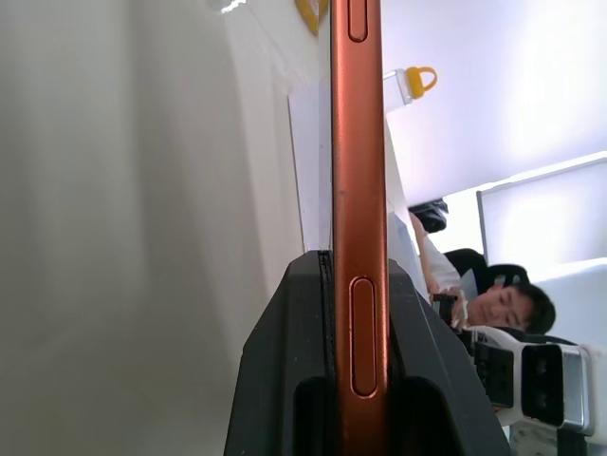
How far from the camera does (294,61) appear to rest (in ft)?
0.962

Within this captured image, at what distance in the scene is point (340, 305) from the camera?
0.061 metres

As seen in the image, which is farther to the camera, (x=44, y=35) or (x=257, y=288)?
(x=257, y=288)

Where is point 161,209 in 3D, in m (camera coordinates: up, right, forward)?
(0.007, -0.043, 0.114)

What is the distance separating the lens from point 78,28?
0.337 feet

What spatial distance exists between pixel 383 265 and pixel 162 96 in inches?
4.15

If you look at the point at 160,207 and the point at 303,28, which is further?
the point at 303,28

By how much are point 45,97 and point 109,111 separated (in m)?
0.019

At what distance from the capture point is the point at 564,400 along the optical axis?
21.4 centimetres

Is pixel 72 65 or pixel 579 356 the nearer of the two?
pixel 72 65

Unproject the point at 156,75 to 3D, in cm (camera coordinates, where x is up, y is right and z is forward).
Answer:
(5.4, -5.1, 12.9)

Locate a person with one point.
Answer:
(500, 306)

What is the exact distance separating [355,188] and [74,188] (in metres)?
0.068

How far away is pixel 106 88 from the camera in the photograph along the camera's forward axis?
107 mm

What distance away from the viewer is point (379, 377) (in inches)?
2.34

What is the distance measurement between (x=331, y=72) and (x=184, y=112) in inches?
3.39

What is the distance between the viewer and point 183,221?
0.122 m

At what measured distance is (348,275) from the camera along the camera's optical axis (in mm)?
61
